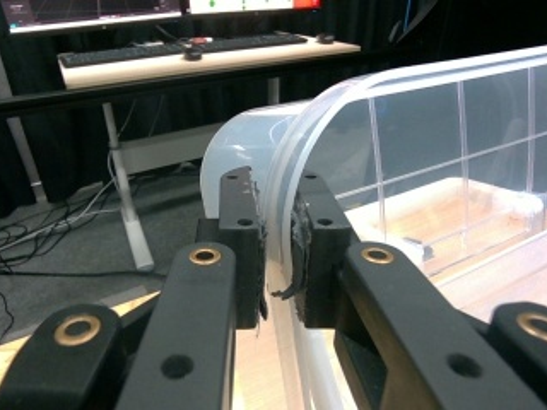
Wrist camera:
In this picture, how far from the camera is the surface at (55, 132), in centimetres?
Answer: It's about 173.3 cm away.
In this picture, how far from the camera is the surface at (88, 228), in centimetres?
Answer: It's about 167.3 cm away.
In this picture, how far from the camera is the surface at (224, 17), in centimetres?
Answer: It's about 156.1 cm away.
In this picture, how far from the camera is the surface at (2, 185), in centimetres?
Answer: It's about 170.8 cm away.
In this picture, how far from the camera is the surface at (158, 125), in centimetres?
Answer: It's about 191.8 cm away.
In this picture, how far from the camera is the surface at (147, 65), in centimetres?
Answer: It's about 114.9 cm away.
